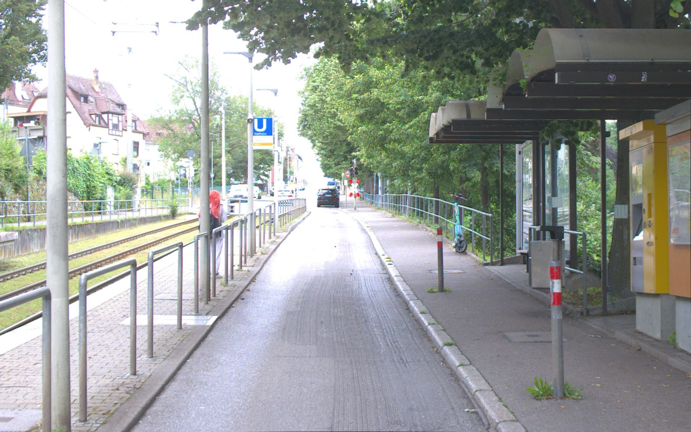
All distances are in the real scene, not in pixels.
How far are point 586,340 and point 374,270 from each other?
11001mm

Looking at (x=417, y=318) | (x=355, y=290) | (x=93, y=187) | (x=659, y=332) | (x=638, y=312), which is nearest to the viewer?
(x=659, y=332)

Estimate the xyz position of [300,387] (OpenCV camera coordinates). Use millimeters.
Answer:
(-333, 1348, 9542)

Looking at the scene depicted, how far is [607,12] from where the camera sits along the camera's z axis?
15.9 meters

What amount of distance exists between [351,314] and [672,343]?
502cm

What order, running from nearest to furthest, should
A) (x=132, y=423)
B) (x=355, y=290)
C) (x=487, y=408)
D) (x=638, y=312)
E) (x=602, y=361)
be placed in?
(x=132, y=423), (x=487, y=408), (x=602, y=361), (x=638, y=312), (x=355, y=290)

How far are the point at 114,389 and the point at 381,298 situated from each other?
8576 mm

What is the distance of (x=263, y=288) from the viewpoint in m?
18.8

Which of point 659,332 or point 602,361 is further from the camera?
point 659,332

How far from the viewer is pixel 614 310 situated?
45.4ft

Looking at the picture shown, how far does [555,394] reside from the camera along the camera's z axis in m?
8.66

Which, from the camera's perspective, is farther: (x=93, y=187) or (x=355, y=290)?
(x=93, y=187)

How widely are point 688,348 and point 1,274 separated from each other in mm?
26678

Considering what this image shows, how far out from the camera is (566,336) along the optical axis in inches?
487

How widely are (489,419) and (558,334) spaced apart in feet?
13.8

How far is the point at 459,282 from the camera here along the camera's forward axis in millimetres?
19415

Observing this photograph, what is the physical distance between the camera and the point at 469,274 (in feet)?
68.6

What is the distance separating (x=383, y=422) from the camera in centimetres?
821

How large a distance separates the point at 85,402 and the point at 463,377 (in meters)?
3.44

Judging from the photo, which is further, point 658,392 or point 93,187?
point 93,187

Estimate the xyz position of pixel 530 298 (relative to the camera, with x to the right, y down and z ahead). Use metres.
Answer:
(2.50, 1.16, 16.48)

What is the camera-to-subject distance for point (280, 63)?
1966 centimetres

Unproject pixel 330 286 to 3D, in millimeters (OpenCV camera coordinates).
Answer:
(-200, 1148, 19098)
